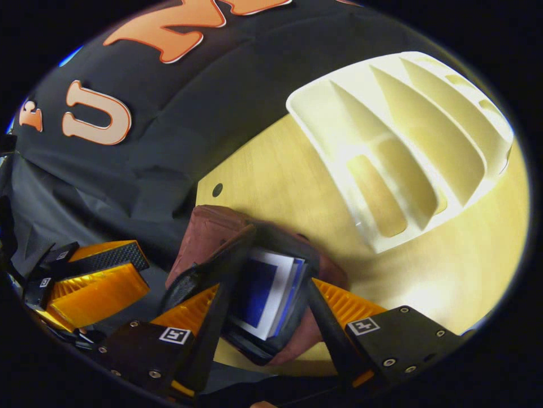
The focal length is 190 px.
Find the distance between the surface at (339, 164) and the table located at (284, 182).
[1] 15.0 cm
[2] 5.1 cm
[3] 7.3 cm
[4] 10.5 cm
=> 1
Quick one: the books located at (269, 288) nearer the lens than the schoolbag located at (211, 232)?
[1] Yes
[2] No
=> 1
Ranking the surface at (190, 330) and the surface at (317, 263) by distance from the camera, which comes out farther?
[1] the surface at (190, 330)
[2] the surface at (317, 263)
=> 2
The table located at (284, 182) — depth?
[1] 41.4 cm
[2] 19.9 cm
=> 1
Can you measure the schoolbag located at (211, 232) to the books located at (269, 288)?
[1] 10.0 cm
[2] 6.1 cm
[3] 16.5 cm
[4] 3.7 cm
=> 3
